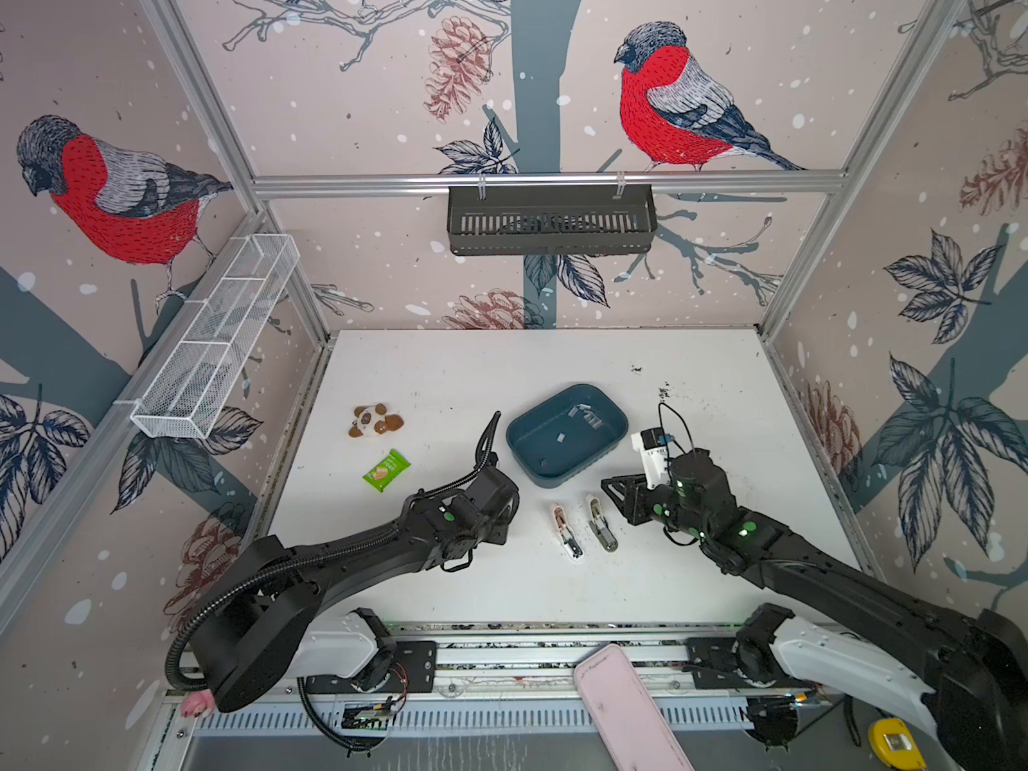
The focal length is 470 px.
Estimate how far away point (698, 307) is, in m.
1.231
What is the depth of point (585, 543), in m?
0.877
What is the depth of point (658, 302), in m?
1.223
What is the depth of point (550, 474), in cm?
90.8
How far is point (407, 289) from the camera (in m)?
1.180
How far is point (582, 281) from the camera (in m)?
1.176
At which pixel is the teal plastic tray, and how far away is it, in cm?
(572, 429), 104.1 cm
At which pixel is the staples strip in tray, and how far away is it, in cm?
(586, 410), 106.3 cm
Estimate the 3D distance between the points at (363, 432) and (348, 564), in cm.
55.7
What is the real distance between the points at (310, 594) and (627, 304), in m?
0.998
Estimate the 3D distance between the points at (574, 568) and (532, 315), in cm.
64.8
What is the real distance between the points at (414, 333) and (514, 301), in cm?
28.1
